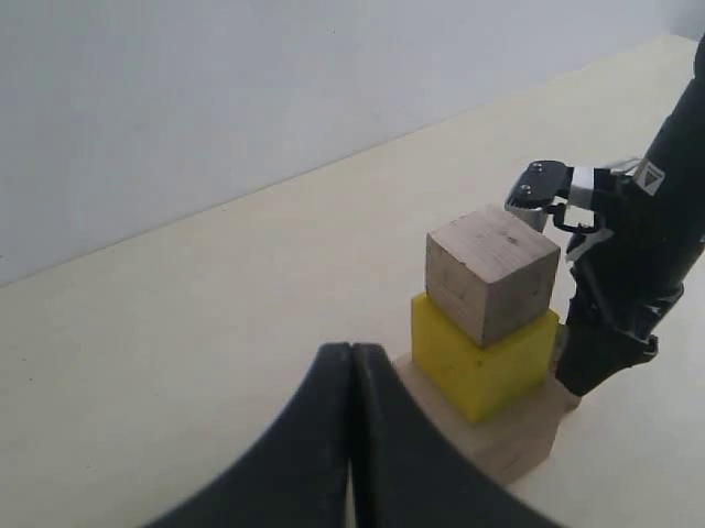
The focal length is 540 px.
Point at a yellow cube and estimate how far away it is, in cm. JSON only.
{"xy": [480, 380], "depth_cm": 30.1}
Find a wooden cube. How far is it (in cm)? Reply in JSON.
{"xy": [490, 266], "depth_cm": 27.4}
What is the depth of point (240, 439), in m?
0.43
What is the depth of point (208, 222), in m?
0.65
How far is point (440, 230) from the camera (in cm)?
29.9
